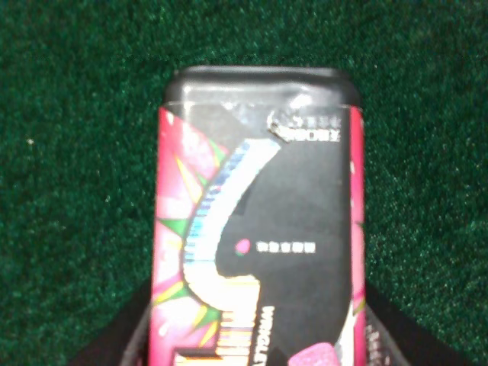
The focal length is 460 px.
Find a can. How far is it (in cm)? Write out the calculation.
Pixel: (255, 229)
Opposite edges: (155, 216), (363, 216)
Size in the image = 363 - 155 = 208 px
Real size ≈ 3.8 cm
Distance = focal length × real size / size in the image = 460 × 3.8 / 208 = 8.4 cm
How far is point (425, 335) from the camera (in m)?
0.077
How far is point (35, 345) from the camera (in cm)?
12.3
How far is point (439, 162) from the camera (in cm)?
13.6
